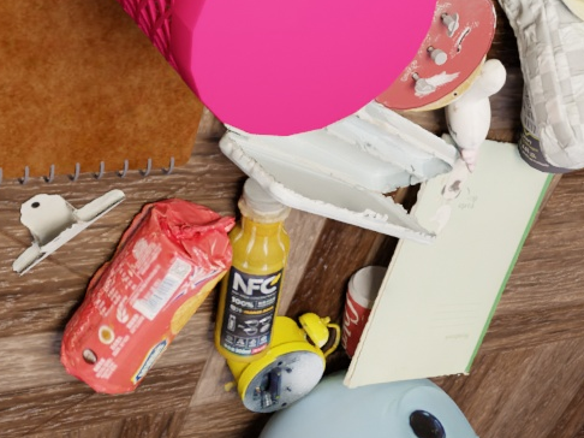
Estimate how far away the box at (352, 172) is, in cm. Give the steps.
Edge pixels: (225, 125), (421, 180)
Physical size ~ 15.6 cm
Apparent size = sqrt((421 - 225)**2 + (180 - 125)**2) = 204 px
Focal length ~ 1100 px
Depth = focal length * physical size / apparent size = 1100 * 15.6 / 204 = 84.1 cm
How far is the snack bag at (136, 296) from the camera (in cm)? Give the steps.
Edge pixels: (207, 208), (84, 383)
Physical size ~ 16.8 cm
Apparent size = sqrt((207 - 84)**2 + (383 - 208)**2) = 214 px
Depth = focal length * physical size / apparent size = 1100 * 16.8 / 214 = 86.4 cm
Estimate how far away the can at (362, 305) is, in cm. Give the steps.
Edge pixels: (378, 265), (346, 354)
Physical size ~ 9.0 cm
Apparent size = sqrt((378 - 346)**2 + (354 - 265)**2) = 95 px
Depth = focal length * physical size / apparent size = 1100 * 9.0 / 95 = 104.2 cm
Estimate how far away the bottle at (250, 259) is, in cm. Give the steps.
Edge pixels: (268, 194), (238, 361)
Physical size ~ 14.2 cm
Apparent size = sqrt((268 - 238)**2 + (361 - 194)**2) = 170 px
Depth = focal length * physical size / apparent size = 1100 * 14.2 / 170 = 91.9 cm
